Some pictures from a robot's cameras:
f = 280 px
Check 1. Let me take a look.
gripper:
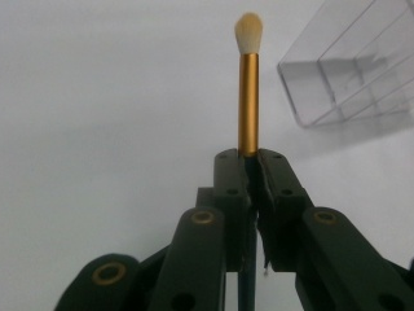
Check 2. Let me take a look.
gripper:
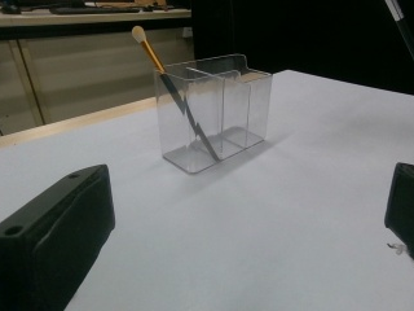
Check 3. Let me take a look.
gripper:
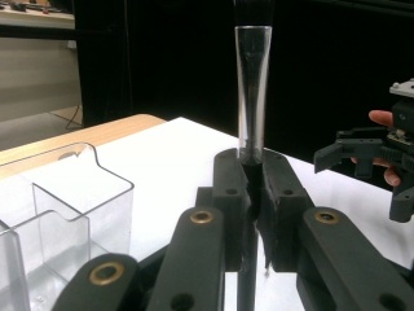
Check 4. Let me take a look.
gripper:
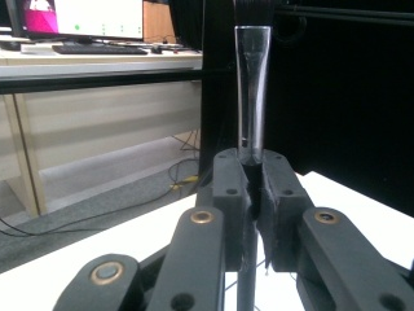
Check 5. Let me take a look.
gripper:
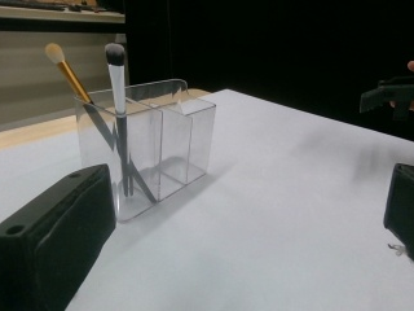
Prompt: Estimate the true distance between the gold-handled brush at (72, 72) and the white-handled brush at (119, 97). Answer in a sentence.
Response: Measured point to point, the gold-handled brush at (72, 72) and the white-handled brush at (119, 97) are 58 mm apart.

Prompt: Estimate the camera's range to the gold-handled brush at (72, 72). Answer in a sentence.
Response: In camera coordinates, the gold-handled brush at (72, 72) has a depth of 222 mm.

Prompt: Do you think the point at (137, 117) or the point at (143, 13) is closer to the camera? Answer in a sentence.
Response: When the point at (137, 117) and the point at (143, 13) are compared by distance to the camera, the closer is the point at (137, 117).

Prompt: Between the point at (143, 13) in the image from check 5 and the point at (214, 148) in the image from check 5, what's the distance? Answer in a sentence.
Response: Measured in 3D, the distance from the point at (143, 13) in the image from check 5 to the point at (214, 148) in the image from check 5 is 1188 mm.

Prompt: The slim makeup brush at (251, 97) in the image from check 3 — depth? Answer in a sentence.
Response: From where the picture was taken, the slim makeup brush at (251, 97) in the image from check 3 is about 85 mm away.

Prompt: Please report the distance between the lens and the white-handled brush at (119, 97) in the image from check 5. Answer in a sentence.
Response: From where the picture was taken, the white-handled brush at (119, 97) in the image from check 5 is about 194 mm away.

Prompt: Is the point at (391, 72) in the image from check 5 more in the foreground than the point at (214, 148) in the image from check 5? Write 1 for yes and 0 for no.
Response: 0

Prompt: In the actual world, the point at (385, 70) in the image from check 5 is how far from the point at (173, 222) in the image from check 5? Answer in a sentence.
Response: A straight line from the point at (385, 70) in the image from check 5 to the point at (173, 222) in the image from check 5 would be 1074 mm long.

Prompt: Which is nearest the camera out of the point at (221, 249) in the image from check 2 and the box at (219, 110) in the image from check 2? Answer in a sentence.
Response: Of the point at (221, 249) in the image from check 2 and the box at (219, 110) in the image from check 2, the shallower in depth is the point at (221, 249) in the image from check 2.

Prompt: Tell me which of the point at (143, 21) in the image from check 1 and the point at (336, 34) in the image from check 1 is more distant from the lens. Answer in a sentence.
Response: Seen from the camera, of the point at (143, 21) in the image from check 1 and the point at (336, 34) in the image from check 1 the further one is the point at (143, 21) in the image from check 1.

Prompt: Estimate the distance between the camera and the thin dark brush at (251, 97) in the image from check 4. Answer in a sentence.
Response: Measured from the camera, the thin dark brush at (251, 97) in the image from check 4 is 87 mm away.

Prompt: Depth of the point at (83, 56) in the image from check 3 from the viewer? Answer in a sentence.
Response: The point at (83, 56) in the image from check 3 is at a depth of 1240 mm.

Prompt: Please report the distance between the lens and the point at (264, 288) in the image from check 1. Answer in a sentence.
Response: The image puts the point at (264, 288) in the image from check 1 at a depth of 162 mm.

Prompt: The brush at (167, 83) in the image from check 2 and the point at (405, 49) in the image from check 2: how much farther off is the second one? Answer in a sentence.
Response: The front-to-back separation from the brush at (167, 83) in the image from check 2 back to the point at (405, 49) in the image from check 2 is 735 mm.

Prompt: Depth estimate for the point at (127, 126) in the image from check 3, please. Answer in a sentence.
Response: The camera sees the point at (127, 126) in the image from check 3 at a depth of 582 mm.

